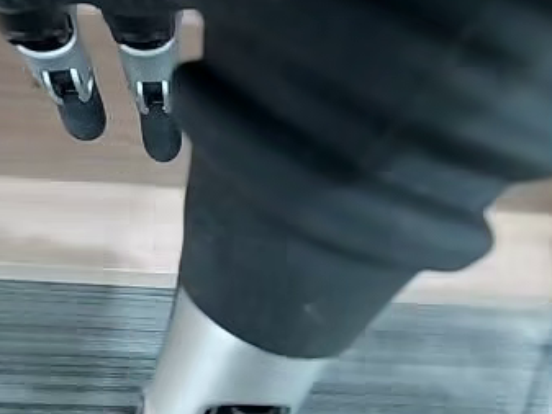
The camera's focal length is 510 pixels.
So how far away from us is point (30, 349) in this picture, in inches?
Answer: 21.5 inches.
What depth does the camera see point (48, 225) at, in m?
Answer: 0.552 meters.
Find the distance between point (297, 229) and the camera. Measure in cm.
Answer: 6.3 centimeters.
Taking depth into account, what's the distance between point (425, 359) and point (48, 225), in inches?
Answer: 19.0 inches.
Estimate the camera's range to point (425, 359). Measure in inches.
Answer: 25.7 inches.
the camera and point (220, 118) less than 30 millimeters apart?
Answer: No.
